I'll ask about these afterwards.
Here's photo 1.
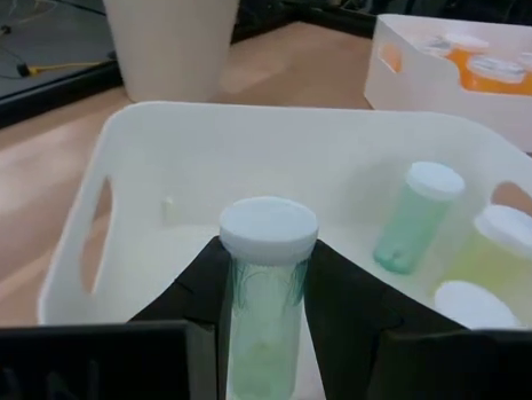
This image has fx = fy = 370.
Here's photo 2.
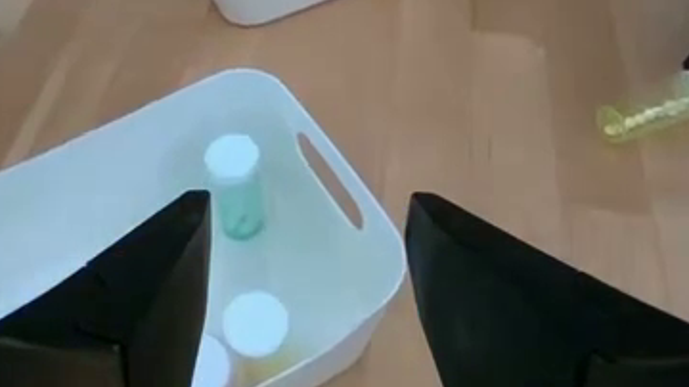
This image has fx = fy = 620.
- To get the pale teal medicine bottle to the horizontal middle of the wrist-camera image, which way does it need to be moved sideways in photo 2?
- Right
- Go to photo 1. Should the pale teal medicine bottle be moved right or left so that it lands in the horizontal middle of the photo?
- Left
